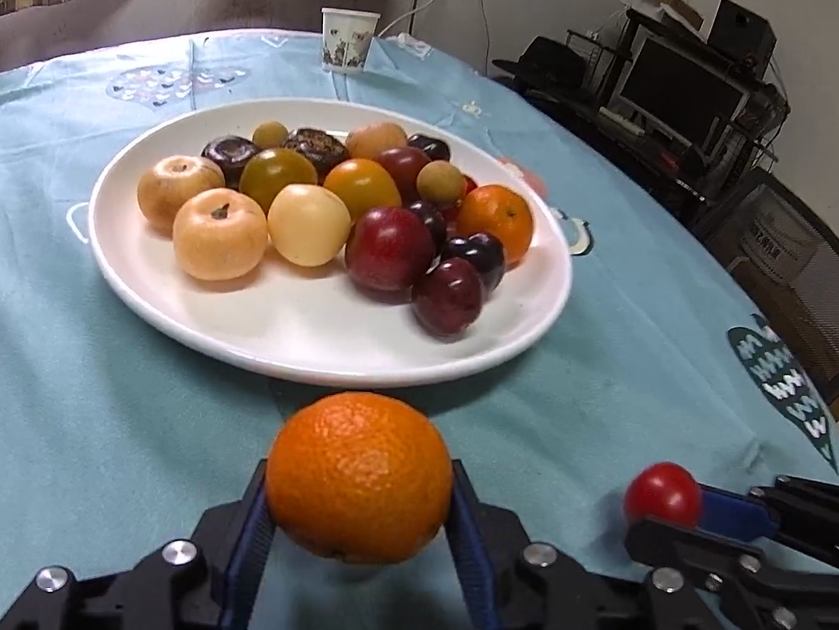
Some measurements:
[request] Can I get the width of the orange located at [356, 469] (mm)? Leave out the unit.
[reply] 44
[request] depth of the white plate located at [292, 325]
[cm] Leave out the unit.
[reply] 18.4
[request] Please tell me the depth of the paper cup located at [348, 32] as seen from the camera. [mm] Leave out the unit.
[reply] 426
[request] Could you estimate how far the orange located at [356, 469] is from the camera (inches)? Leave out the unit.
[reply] 3.6
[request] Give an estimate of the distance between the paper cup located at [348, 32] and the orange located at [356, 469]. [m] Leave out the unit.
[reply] 0.527
